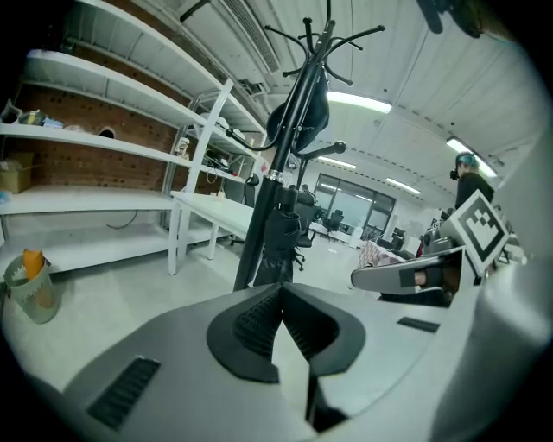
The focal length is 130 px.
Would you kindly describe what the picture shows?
A wide-angle view past a grey gripper shows a black coat stand in a bright room with white shelves on the left, windows at the back and a person on the right.
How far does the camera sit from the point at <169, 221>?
approximately 1.48 m
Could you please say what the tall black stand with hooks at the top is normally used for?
Hanging coats, hats and bags
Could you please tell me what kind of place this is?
An indoor workshop or lab space
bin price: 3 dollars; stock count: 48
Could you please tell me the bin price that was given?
3 dollars
